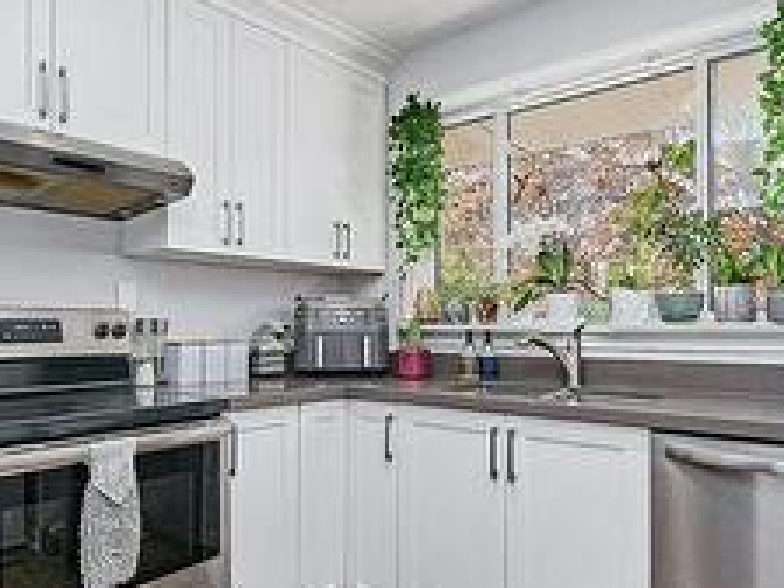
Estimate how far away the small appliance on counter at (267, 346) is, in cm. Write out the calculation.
Opposite edges: (270, 321), (270, 378)
Actual span ≈ 23.7 cm
Span in pixels = 378 − 321 = 57 px
Focal length ≈ 720 px
Depth = focal length × actual span ÷ span in pixels = 720 × 23.7 ÷ 57 = 299.4 cm
